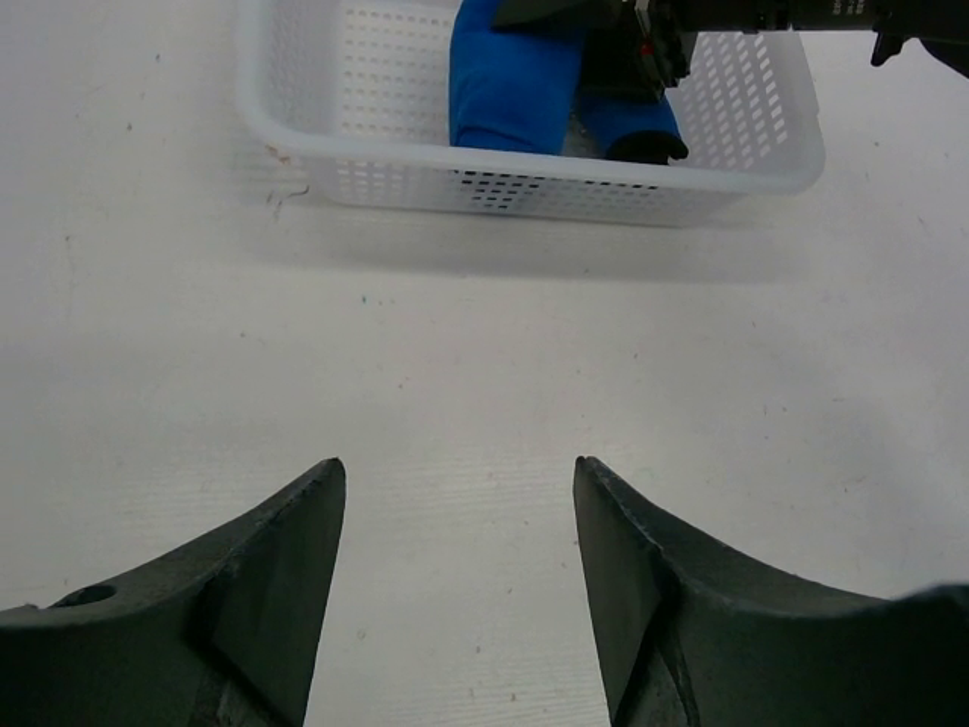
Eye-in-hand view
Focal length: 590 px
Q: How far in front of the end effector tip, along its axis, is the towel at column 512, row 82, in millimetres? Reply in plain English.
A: Projected onto the approach axis, the distance from the fingertips to the towel at column 512, row 82 comes to 269 millimetres.
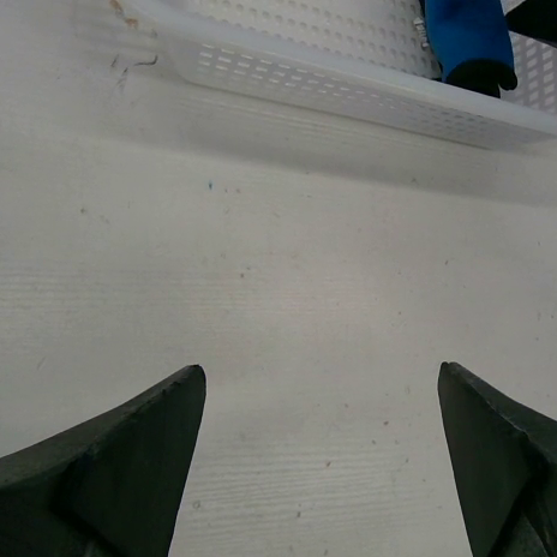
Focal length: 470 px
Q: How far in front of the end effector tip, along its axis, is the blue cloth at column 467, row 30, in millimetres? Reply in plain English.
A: Projected onto the approach axis, the distance from the fingertips to the blue cloth at column 467, row 30 comes to 295 millimetres.
